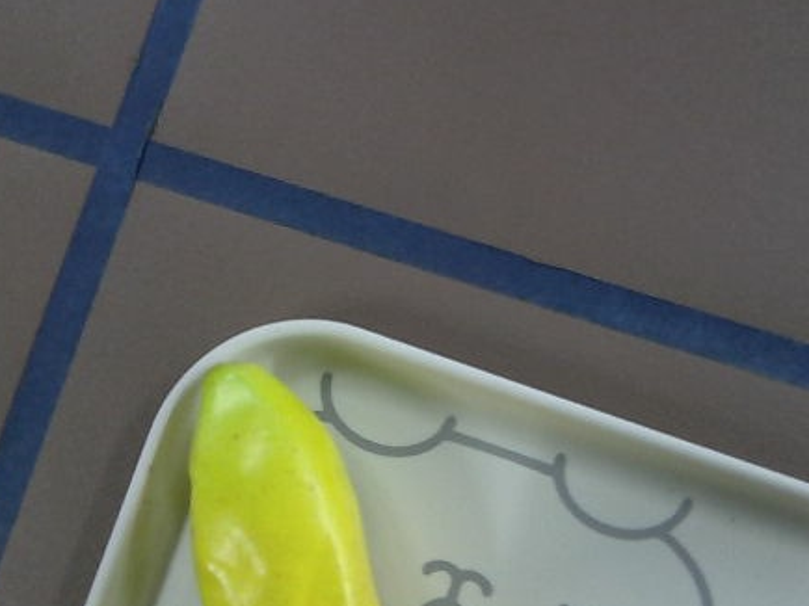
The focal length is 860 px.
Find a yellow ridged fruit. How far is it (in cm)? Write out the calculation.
Pixel: (283, 571)
Edge pixels: (200, 584), (363, 539)
Size in the image = √((363 − 200)² + (584 − 539)²) = 169 px
True size ≈ 3.1 cm
Depth = focal length × true size ÷ size in the image = 860 × 3.1 ÷ 169 = 15.8 cm
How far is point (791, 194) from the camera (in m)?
0.196
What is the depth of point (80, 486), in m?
0.193
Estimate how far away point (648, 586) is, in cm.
18.7
